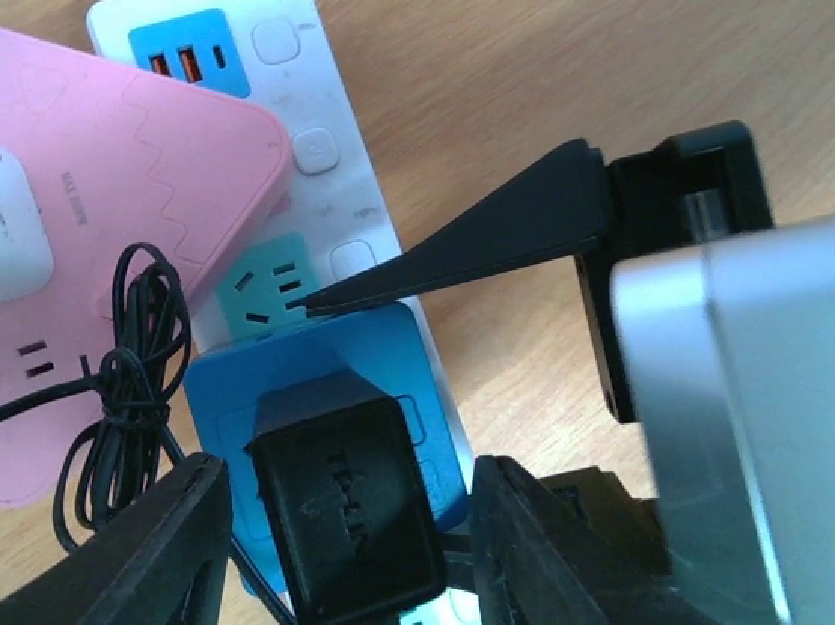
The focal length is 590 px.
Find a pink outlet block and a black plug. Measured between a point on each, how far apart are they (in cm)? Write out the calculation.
Pink outlet block: pixel (133, 154), depth ≈ 16.8 cm
Black plug: pixel (338, 469), depth ≈ 10.4 cm
Offset in the image plane ≈ 9.1 cm
Depth offset = 16.8 - 10.4 = 6.4 cm
Straight-line distance = √(offset in the image plane² + depth offset²) = √(9.1² + 6.4²) = 11.1 cm
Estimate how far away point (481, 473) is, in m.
0.09
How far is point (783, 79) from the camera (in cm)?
27.9
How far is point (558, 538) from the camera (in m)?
0.07
